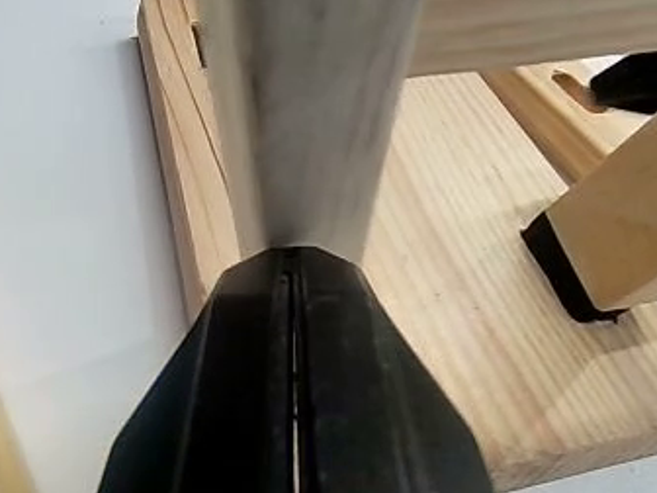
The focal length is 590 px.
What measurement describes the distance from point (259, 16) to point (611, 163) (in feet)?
0.44

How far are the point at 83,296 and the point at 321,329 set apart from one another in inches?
5.17

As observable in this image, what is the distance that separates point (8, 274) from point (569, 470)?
172mm

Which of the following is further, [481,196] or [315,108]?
[481,196]

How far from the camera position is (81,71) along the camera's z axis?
0.25m

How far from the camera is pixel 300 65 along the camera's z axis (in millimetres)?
69

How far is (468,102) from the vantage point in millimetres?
240

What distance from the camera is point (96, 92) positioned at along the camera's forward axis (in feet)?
0.79

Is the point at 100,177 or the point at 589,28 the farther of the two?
the point at 100,177

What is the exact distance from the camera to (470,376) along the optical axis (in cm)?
16.1

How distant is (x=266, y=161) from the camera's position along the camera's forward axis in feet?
0.27

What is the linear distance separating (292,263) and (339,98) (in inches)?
0.97

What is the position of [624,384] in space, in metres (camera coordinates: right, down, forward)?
(0.079, 0.037, 0.170)

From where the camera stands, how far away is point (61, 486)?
0.478ft

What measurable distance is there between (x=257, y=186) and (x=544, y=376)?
0.11 meters

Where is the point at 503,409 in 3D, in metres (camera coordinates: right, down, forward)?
(0.044, 0.041, 0.157)

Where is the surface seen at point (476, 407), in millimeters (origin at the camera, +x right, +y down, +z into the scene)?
(37, 41, 156)

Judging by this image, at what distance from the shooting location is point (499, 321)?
0.17 metres

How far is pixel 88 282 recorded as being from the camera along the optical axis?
0.18 meters

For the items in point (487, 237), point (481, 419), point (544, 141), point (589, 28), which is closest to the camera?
point (589, 28)

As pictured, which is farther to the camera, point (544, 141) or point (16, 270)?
point (544, 141)

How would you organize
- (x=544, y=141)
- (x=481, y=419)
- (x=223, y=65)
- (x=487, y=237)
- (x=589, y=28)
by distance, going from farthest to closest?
(x=544, y=141)
(x=487, y=237)
(x=481, y=419)
(x=589, y=28)
(x=223, y=65)
